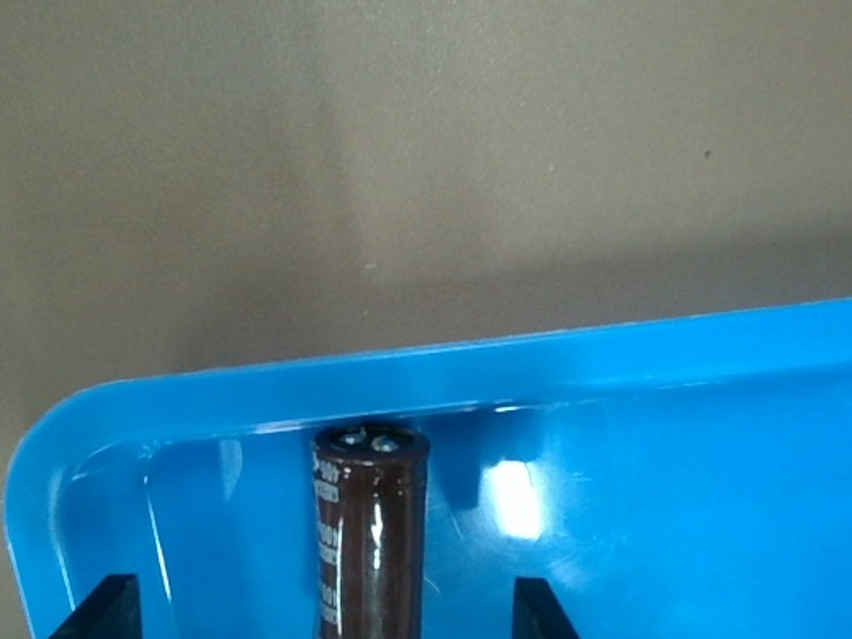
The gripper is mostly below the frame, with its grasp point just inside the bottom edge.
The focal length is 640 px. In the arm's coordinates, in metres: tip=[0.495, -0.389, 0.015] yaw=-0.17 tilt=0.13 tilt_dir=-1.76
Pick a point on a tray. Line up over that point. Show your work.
Tray: pixel (754, 464)
Going straight down, the gripper lands at: (326, 612)
Offset right in the image ≈ 0.120 m
Offset up in the image ≈ 0.030 m
Image right, in the arm's axes = (cos(yaw), sin(yaw)) = (cos(-0.17), sin(-0.17)) = (0.986, -0.169)
Image up, in the arm's axes = (-sin(yaw), cos(yaw)) = (0.169, 0.986)
Move = offset right × image right + offset up × image up = 0.120 × (0.986, -0.169) + 0.030 × (0.169, 0.986) = (0.123, 0.009) m
Goal = tip + move = (0.495, -0.389) + (0.123, 0.009) = (0.618, -0.380) m
Distance to move = √(0.123² + 0.009²) = 0.123 m
Lined up to begin with (within 0.02 m)? 0.123 ≥ 0.02, so no
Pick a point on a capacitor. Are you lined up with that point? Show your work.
Capacitor: pixel (368, 554)
Going straight down, the gripper lands at: (326, 612)
Offset right in the image ≈ 0.011 m
Offset up in the image ≈ 0.019 m
Image right, in the arm's axes = (cos(yaw), sin(yaw)) = (cos(-0.17), sin(-0.17)) = (0.986, -0.169)
Image up, in the arm's axes = (-sin(yaw), cos(yaw)) = (0.169, 0.986)
Move = offset right × image right + offset up × image up = 0.011 × (0.986, -0.169) + 0.019 × (0.169, 0.986) = (0.014, 0.017) m
Goal = tip + move = (0.495, -0.389) + (0.014, 0.017) = (0.509, -0.372) m
Distance to move = √(0.014² + 0.017²) = 0.022 m
Lined up (within 0.02 m)? 0.022 ≥ 0.02, so no
